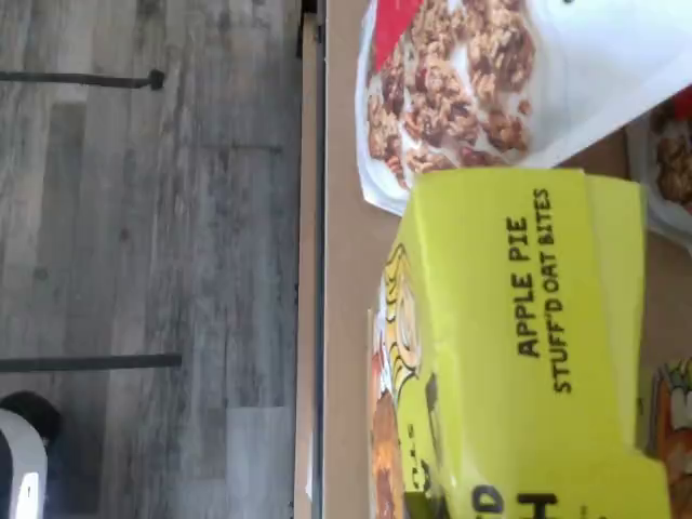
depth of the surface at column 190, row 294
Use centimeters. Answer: 101 cm
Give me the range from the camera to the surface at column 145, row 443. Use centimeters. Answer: 95 cm
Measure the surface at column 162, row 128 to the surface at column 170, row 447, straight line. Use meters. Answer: 0.51 m
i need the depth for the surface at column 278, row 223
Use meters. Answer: 1.06 m
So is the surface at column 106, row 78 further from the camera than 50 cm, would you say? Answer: yes
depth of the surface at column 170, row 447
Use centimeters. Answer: 95 cm
